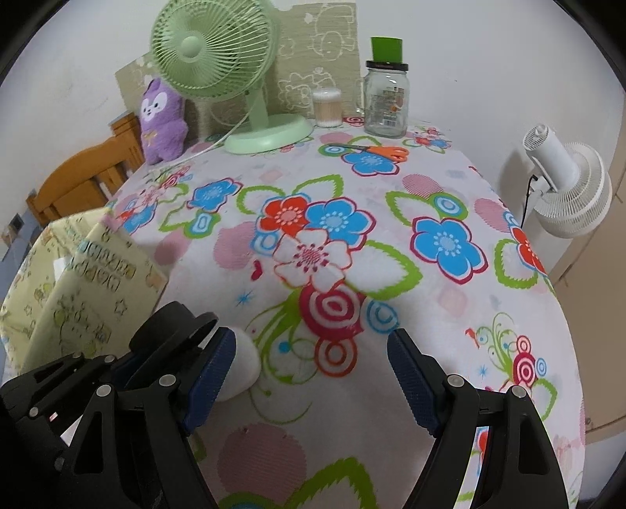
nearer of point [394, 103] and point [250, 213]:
Point [250, 213]
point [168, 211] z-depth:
11.3 in
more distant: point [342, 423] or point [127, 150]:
Point [127, 150]
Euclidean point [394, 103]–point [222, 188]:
11.9 in
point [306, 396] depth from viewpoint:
5.4 in
